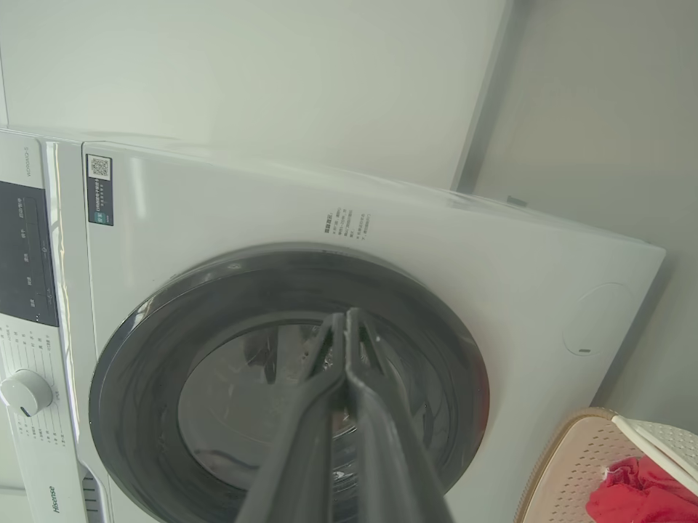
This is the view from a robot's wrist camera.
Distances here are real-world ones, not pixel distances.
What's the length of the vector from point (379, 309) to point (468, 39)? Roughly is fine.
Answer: ~0.81 m
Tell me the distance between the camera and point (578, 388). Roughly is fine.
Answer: Roughly 0.49 m.
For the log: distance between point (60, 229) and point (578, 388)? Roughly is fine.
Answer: The distance is about 0.67 m.
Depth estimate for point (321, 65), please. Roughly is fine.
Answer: About 0.84 m.
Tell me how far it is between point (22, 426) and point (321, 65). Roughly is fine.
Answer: Close to 0.85 m.
